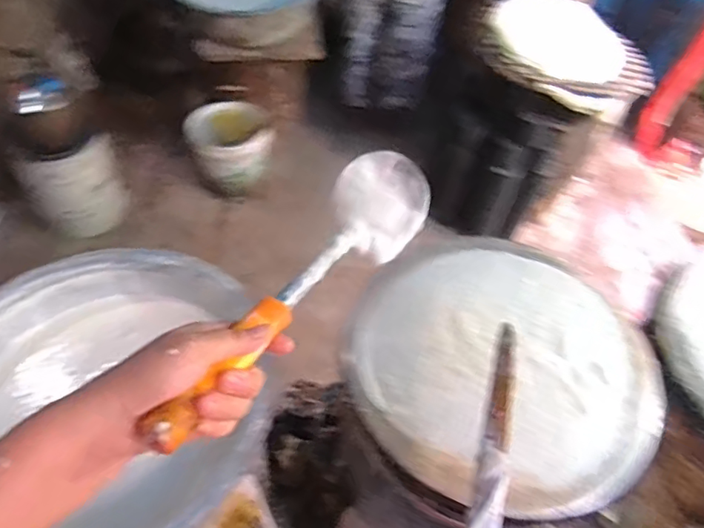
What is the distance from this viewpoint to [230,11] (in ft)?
5.769

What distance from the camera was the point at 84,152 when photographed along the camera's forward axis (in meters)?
1.650

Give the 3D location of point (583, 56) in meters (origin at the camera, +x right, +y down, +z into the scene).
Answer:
(0.672, -0.601, 1.536)

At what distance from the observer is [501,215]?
5.706 feet

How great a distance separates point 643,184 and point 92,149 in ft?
7.367

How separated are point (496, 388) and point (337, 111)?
1735 millimetres

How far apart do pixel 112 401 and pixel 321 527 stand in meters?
1.105

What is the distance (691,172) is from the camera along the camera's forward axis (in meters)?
2.458

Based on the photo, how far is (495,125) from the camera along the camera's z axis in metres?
1.715

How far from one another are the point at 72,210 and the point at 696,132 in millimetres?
2583

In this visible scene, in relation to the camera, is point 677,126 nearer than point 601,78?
No

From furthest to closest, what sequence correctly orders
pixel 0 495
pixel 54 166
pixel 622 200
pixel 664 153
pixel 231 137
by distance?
1. pixel 664 153
2. pixel 622 200
3. pixel 231 137
4. pixel 54 166
5. pixel 0 495

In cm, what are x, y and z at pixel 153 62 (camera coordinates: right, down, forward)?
(-76.6, -77.5, 203.8)

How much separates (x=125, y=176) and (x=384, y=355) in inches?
66.71

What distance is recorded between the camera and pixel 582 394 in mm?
630

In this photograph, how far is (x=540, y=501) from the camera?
0.559 metres

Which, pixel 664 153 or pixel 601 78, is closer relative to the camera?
pixel 601 78

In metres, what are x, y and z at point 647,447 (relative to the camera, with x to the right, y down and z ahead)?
(0.338, 0.210, 0.606)

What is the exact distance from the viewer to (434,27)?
1.913 m

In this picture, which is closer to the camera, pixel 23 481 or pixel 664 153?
pixel 23 481

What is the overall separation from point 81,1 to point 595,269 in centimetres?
224.0

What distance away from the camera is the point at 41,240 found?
1854 millimetres

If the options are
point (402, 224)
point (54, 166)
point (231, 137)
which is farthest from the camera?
point (231, 137)
